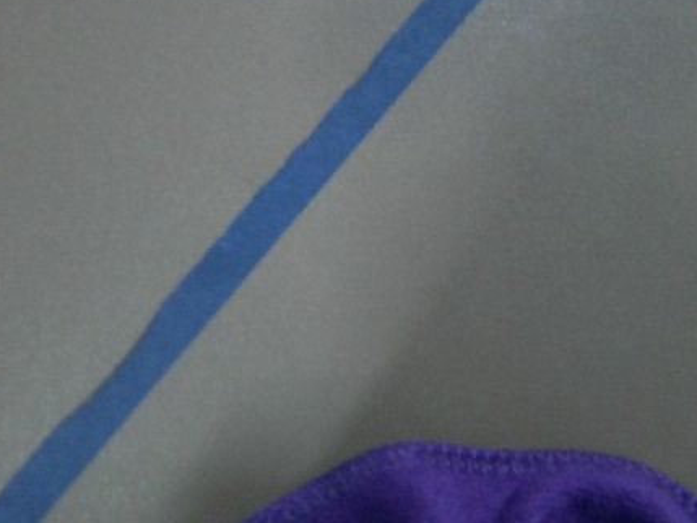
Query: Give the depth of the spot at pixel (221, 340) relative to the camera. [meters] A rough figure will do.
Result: Estimated at 0.16 m.
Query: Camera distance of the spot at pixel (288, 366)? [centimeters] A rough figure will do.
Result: It's 17 cm away.
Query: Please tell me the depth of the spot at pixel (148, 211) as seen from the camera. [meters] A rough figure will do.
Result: Estimated at 0.16 m.
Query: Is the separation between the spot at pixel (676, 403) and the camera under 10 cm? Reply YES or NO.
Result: NO
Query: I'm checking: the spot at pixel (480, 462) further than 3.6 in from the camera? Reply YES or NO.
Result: YES
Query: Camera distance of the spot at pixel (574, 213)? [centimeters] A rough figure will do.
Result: That's 17 cm.
